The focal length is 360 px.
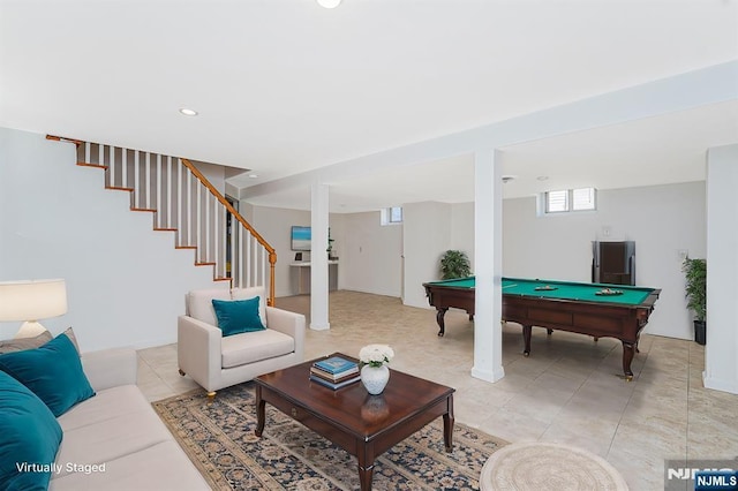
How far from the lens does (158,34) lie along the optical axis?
6.83 feet

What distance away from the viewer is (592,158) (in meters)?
3.80

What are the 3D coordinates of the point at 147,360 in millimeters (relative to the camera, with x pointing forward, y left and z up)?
(4168, 2568, -1328)

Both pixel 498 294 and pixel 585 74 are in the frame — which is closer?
pixel 585 74

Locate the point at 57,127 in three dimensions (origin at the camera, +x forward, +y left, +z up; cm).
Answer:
(375, 325, 123)

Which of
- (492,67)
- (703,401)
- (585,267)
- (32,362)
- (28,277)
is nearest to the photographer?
(32,362)

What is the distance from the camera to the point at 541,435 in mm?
2541

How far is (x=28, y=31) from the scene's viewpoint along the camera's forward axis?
2096mm

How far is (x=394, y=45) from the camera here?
220cm

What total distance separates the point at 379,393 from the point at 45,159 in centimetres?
465

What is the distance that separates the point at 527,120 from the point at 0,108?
15.7 ft

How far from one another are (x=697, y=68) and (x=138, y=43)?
11.9 feet

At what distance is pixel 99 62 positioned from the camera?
2.42m

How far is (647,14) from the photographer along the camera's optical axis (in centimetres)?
188

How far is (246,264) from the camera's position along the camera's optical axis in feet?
19.6

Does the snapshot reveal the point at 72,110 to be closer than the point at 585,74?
No

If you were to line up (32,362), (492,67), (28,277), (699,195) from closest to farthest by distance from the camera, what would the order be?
(32,362) → (492,67) → (28,277) → (699,195)

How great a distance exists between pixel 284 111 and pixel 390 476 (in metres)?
2.97

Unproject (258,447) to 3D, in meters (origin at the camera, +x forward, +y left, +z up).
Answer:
(2.36, 0.72, -1.33)

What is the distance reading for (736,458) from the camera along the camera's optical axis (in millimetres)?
2271

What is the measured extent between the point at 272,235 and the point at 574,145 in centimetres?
696

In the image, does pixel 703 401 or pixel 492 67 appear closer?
pixel 492 67

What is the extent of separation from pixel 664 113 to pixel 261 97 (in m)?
3.06
